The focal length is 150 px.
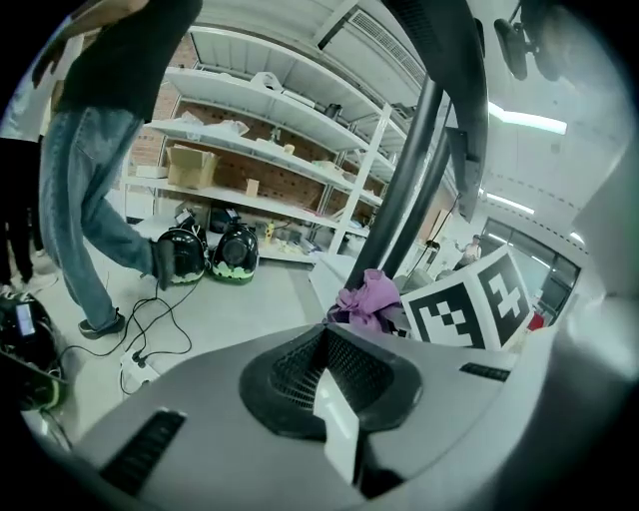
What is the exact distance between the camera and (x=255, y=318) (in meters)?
0.834

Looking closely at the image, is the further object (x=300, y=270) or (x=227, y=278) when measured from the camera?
(x=300, y=270)

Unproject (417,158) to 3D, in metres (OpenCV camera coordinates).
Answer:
(0.183, -0.177, 0.231)

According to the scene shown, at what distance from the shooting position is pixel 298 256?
149.4 centimetres

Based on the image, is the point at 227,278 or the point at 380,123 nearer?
the point at 227,278

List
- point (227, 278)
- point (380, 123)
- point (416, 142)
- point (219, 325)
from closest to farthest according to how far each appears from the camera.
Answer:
point (416, 142) < point (219, 325) < point (227, 278) < point (380, 123)

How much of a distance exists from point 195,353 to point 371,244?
860mm

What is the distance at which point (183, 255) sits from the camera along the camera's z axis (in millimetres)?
679

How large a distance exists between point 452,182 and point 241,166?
4.350 metres

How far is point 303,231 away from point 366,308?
190.6cm

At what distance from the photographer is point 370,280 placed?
0.647 ft

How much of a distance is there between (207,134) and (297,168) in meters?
0.997

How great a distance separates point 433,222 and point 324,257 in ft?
12.646

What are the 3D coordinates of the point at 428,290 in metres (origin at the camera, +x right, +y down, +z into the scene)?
(0.079, 0.029, 0.095)

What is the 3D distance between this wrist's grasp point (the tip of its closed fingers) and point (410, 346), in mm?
59

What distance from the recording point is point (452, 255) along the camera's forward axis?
3522 millimetres

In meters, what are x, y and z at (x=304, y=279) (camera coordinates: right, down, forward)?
(-0.171, 0.283, 1.458)

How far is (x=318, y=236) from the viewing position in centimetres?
211.2

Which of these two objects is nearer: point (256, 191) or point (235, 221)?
point (235, 221)

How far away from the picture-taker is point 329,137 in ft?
4.311

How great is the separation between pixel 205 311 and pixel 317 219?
1.126 metres

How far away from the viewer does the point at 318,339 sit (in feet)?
0.307

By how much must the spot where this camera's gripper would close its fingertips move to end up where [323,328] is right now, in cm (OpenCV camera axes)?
(-0.6, 0.1, -1.1)

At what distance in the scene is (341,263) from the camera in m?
1.290

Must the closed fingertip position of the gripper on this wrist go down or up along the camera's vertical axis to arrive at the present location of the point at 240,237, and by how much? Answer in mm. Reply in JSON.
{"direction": "up", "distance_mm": 152}

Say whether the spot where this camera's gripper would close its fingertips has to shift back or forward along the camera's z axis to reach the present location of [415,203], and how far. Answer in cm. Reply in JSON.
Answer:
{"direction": "forward", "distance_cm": 29.8}

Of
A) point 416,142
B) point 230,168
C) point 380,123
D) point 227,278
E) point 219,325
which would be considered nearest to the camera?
point 416,142
